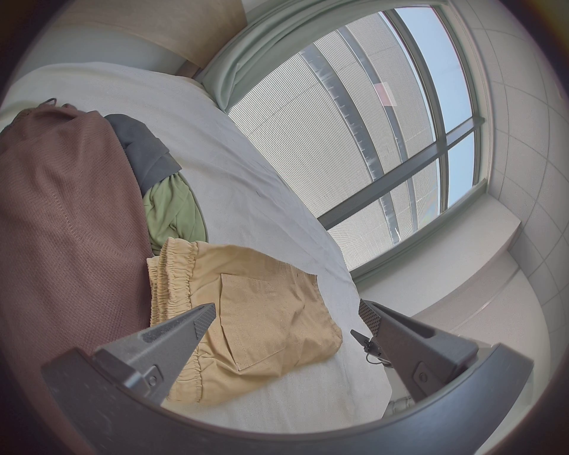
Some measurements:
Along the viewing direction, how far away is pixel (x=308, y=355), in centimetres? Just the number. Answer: 25.3
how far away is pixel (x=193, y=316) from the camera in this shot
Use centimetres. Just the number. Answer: 6.7
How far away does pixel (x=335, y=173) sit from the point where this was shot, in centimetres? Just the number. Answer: 127.4
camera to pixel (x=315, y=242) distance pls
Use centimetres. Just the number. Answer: 86.0
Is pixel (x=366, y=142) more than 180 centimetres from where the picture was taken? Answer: No
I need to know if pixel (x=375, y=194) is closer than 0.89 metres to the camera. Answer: No
